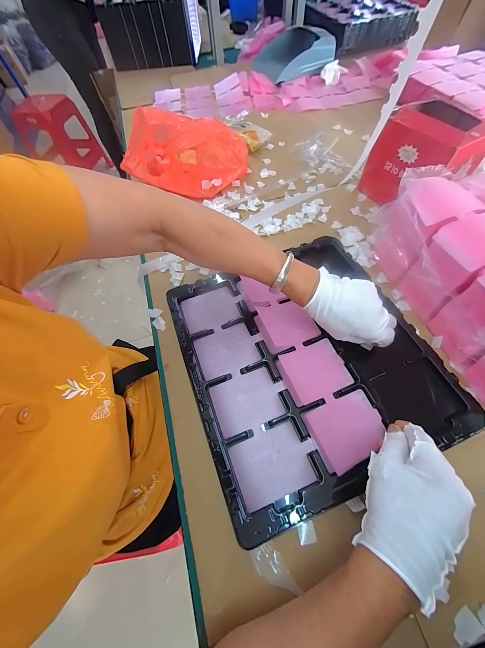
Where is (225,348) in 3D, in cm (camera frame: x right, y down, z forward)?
(-2.6, 3.9, 38.2)

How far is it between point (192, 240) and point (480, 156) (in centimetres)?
54.7

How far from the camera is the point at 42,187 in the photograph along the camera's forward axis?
0.636ft

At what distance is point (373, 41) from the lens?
101.1 cm

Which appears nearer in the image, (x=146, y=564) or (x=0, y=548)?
(x=0, y=548)

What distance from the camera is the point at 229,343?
0.386 m

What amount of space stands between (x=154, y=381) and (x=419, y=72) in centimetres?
107.3

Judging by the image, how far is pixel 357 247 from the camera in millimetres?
468

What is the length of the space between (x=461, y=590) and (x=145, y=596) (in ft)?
2.877

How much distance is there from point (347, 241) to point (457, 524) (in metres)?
0.434

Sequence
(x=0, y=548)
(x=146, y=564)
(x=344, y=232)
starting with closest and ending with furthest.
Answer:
(x=0, y=548) < (x=344, y=232) < (x=146, y=564)

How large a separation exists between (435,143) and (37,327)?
2.023ft

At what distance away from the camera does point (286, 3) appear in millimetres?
1346

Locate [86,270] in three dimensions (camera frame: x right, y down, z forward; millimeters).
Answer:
(-946, -322, 1479)

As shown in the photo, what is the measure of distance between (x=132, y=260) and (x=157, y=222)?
140.2 cm

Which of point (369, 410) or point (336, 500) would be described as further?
point (369, 410)

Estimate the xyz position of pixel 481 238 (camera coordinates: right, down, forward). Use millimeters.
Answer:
(314, -112, 320)

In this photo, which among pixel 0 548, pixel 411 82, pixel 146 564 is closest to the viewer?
pixel 0 548

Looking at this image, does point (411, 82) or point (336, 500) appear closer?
point (336, 500)

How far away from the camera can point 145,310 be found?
1310mm

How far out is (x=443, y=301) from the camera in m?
0.357

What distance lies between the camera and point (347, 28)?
0.906m

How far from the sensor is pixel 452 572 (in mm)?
248
